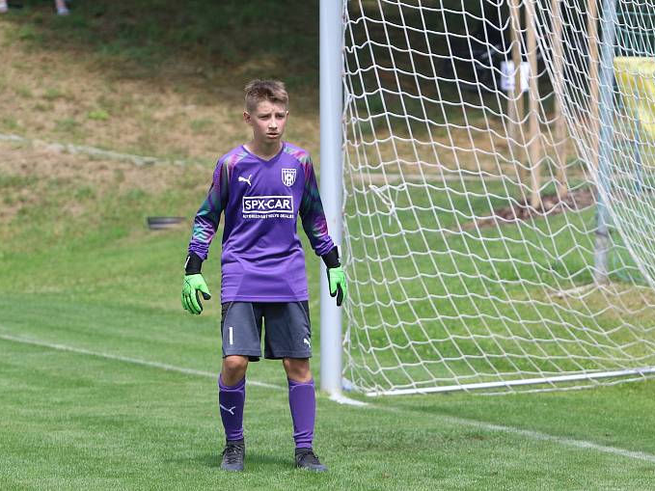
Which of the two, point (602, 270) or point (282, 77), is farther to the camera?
point (282, 77)

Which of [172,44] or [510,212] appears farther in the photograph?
[172,44]

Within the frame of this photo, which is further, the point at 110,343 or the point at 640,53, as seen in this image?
the point at 110,343

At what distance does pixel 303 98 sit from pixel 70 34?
23.0 ft

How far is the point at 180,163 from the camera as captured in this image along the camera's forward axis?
48760 mm

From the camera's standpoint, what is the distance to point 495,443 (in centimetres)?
1447

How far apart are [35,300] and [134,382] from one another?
12.8m

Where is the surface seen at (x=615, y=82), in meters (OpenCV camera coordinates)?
(2.56, -1.45, 22.10)

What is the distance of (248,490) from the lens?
11517 mm

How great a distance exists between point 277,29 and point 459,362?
3902 cm

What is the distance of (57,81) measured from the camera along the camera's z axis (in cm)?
5458

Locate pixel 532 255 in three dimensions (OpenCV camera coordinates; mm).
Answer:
(2227, 105, 27087)

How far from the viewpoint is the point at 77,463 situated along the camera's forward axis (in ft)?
42.5

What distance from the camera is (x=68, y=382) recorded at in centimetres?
1971

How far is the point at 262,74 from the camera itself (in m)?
56.6

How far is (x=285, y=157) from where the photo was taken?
1251cm

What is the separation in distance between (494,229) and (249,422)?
648 inches

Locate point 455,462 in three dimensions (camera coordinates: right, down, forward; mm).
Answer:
(682, 1154, 13224)

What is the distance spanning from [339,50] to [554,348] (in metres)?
5.59

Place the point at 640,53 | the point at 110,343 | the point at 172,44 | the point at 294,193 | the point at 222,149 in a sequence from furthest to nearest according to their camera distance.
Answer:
the point at 172,44 → the point at 222,149 → the point at 110,343 → the point at 640,53 → the point at 294,193

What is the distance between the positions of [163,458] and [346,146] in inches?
219

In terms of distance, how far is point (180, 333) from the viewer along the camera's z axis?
2729 centimetres

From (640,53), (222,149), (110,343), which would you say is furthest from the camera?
(222,149)
